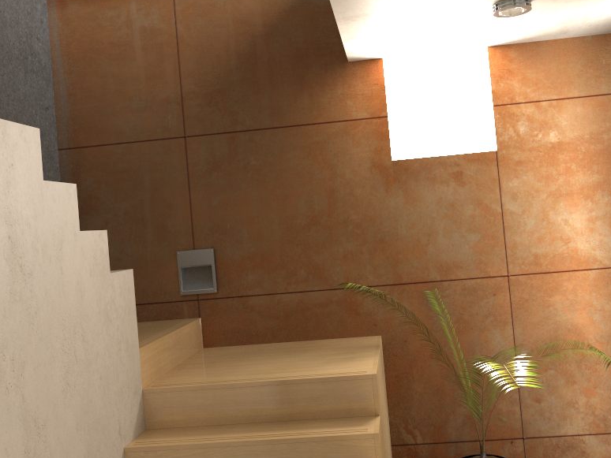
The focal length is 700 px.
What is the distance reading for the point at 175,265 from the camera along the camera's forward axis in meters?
4.19

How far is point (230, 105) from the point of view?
4139 millimetres

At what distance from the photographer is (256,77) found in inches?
162

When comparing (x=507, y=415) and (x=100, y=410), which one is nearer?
(x=100, y=410)

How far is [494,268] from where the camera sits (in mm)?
3953

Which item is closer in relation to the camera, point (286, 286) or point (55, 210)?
point (55, 210)

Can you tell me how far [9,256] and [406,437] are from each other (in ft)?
8.56

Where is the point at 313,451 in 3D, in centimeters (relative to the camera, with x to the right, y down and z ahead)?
(3, 89, 284)

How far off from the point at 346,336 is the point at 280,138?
1.22 meters

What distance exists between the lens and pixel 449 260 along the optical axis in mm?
3986

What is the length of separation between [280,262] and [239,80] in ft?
3.61

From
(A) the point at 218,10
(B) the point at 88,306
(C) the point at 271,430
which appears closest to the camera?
(B) the point at 88,306

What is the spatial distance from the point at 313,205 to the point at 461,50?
4.06 feet

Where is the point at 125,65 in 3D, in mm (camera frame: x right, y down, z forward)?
(-1080, -984, 4215)

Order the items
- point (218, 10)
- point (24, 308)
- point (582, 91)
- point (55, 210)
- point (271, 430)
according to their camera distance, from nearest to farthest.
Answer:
point (24, 308) < point (55, 210) < point (271, 430) < point (582, 91) < point (218, 10)

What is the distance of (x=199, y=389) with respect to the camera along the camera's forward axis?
3152 millimetres

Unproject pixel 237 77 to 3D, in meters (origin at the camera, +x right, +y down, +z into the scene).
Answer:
(-0.40, -0.90, 4.13)

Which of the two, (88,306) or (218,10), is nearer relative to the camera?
(88,306)

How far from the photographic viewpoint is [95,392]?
2714 millimetres

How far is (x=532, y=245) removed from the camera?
12.9 feet

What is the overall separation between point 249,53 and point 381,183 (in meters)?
1.10

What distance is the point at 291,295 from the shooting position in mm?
4106

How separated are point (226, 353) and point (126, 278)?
100 cm
